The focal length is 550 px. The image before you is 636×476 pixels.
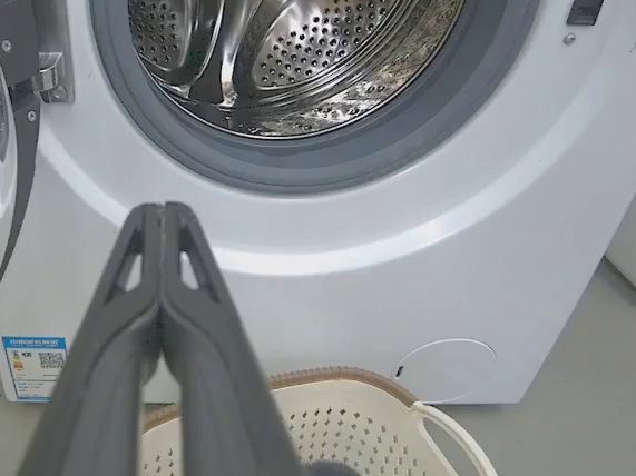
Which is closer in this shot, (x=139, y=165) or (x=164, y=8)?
(x=139, y=165)

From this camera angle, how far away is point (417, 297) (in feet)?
1.90

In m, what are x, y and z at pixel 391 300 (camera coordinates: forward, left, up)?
(0.573, -0.067, -0.061)

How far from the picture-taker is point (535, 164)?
0.51 meters

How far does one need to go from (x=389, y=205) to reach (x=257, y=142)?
0.431 feet

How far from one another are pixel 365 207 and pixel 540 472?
0.38 m

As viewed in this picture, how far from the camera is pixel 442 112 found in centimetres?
47.9

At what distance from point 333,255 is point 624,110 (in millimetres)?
260

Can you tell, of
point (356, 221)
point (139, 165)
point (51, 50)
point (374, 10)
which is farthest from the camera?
point (374, 10)

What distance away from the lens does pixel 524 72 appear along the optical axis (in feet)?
1.55

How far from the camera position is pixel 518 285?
0.59 metres

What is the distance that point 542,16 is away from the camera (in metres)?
0.45

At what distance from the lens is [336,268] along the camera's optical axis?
53.6cm

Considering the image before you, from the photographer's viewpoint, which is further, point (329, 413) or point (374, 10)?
point (374, 10)

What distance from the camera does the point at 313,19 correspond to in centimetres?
73.9

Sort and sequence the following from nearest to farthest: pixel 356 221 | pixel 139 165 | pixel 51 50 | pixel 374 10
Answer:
pixel 51 50 < pixel 139 165 < pixel 356 221 < pixel 374 10

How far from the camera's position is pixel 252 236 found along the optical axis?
51.3 cm

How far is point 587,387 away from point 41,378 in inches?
26.69

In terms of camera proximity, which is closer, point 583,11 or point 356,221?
point 583,11

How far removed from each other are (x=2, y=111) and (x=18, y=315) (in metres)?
0.35

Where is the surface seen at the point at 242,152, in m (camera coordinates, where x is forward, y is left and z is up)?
(0.479, 0.067, 0.075)

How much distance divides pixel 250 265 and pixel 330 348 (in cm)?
14.2

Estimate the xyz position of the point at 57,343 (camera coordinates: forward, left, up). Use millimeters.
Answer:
(528, 267, -114)
